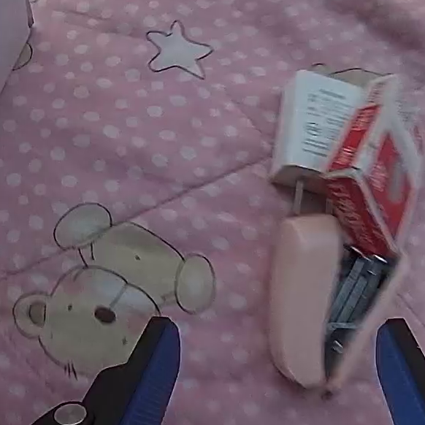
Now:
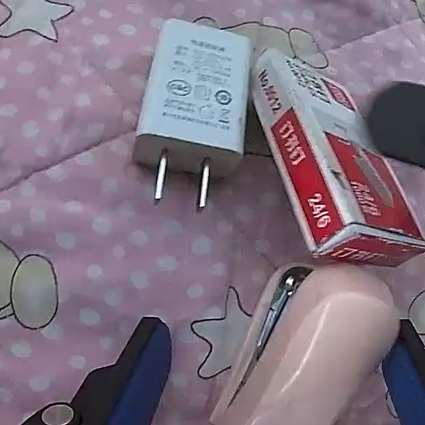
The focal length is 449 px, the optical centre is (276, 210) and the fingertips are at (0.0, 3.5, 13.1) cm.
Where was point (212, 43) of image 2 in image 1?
[335, 92]
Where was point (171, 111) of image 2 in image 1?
[309, 148]
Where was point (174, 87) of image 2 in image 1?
[310, 128]
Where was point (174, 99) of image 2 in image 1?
[310, 138]
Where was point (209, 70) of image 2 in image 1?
[334, 115]
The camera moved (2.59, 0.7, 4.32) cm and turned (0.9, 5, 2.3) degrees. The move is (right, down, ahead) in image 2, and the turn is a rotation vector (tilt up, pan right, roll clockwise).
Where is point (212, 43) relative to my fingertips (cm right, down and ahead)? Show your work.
Match in image 1: (335, 92)
Lens distortion: large, but it has little effect on this depth
Corrected for the turn = (335, 92) rotated by (-0.9, -5, -2.3) degrees = (291, 99)
Shift in x = 291 - 212 = 79 px
Pixels from centre = 291 - 276 = 15 px
Depth = (focal length * move right - pixels from centre * move ahead) / shift = (449 * 2.59 - 15 * 4.32) / 79 = (1162.91 - 64.8) / 79 = 1098.11 / 79 = 13.9 cm
Right of the camera ≈ -2.1 cm
Down from the camera ≈ -5.5 cm
Offset = (right, down, depth) - fingertips = (-2.1, -5.5, 13.9) - (0.0, 3.5, 13.1) = (-2.1, -9.0, 0.8) cm
If I closed now, would that point be between the fingertips? no
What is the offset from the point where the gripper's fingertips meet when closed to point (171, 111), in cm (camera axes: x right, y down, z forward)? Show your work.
Match in image 1: (309, 148)
Lens distortion: small
Corrected for the turn = (309, 148) rotated by (-0.9, -5, -2.3) degrees = (267, 155)
Shift in x = 267 - 171 = 96 px
Pixels from centre = 267 - 276 = -9 px
Depth = (focal length * move right - pixels from centre * move ahead) / shift = (449 * 2.59 - (-9) * 4.32) / 96 = (1162.91 - (-38.88)) / 96 = 1201.79 / 96 = 12.5 cm
Right of the camera ≈ -3.0 cm
Down from the camera ≈ -2.9 cm
Offset = (right, down, depth) - fingertips = (-3.0, -2.9, 12.5) - (0.0, 3.5, 13.1) = (-3.0, -6.4, -0.6) cm
If I closed now, would that point be between the fingertips? no
